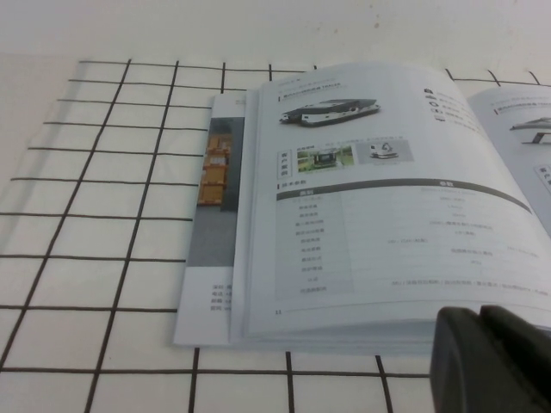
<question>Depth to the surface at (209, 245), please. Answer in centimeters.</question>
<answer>34.8 centimeters</answer>
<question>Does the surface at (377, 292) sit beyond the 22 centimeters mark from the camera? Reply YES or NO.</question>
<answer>YES</answer>
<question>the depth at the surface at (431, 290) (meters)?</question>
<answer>0.285 meters</answer>
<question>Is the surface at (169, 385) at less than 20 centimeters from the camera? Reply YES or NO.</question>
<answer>NO</answer>
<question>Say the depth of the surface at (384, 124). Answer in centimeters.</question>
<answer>41.3 centimeters</answer>
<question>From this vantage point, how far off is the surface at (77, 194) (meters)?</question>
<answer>0.390 meters</answer>
